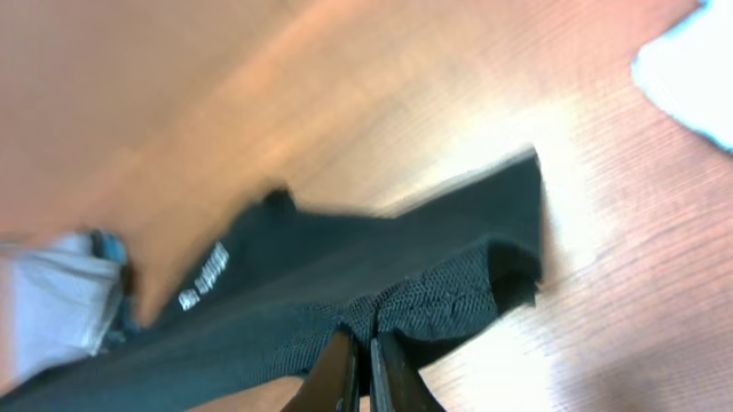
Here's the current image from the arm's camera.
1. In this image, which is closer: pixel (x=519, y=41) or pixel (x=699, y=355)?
pixel (x=699, y=355)
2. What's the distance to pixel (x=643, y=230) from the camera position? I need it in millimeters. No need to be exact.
approximately 376 mm
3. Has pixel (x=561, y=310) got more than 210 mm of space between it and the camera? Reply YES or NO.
YES
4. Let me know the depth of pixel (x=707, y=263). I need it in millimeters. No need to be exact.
approximately 348 mm
